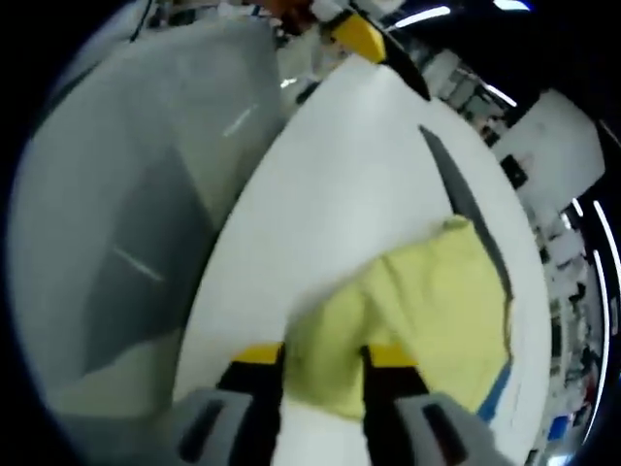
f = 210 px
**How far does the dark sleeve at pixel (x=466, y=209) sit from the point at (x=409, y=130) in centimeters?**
Approx. 21.9 centimetres

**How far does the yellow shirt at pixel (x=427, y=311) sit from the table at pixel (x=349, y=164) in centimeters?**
Approx. 18.7 centimetres

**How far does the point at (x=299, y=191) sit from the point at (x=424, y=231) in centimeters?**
Approx. 16.0 centimetres

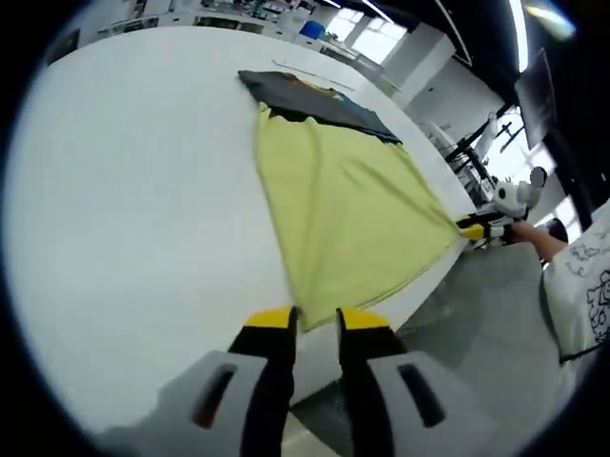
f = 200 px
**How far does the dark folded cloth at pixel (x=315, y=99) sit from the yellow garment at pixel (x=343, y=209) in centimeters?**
Approx. 24.0 centimetres

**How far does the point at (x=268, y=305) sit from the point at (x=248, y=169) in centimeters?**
Approx. 11.8 centimetres

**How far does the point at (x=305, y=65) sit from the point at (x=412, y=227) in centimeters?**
Approx. 59.2 centimetres

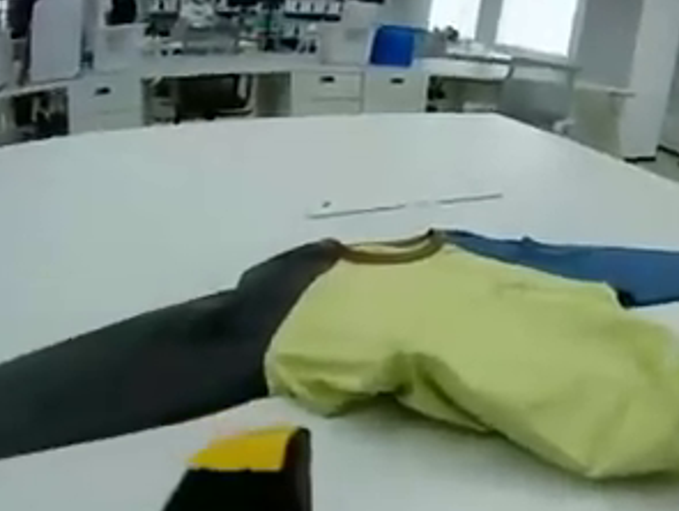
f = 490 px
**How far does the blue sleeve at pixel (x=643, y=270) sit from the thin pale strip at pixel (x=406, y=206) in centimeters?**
Approx. 31.3 centimetres

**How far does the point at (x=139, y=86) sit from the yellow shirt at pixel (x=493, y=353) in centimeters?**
Approx. 228.8 centimetres

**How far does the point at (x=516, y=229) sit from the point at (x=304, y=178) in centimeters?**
Approx. 32.8 centimetres

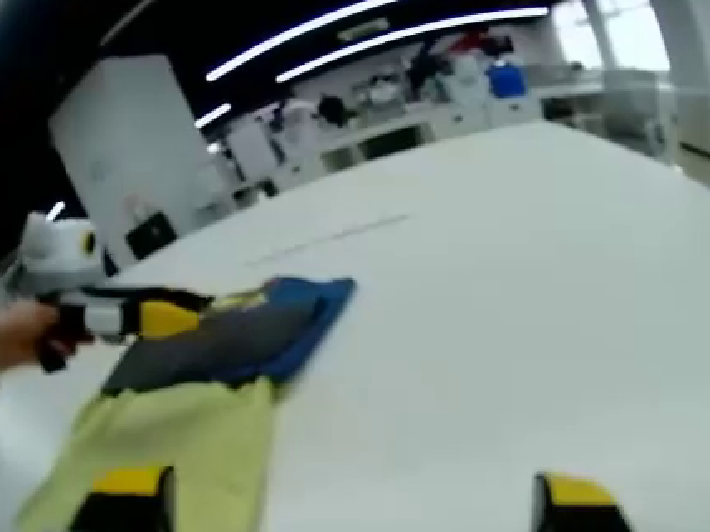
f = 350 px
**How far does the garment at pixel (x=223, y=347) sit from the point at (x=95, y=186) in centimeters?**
Approx. 323.4 centimetres

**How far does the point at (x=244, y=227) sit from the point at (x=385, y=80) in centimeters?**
Approx. 568.0 centimetres

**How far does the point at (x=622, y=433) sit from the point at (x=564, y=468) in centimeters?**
Approx. 3.7 centimetres

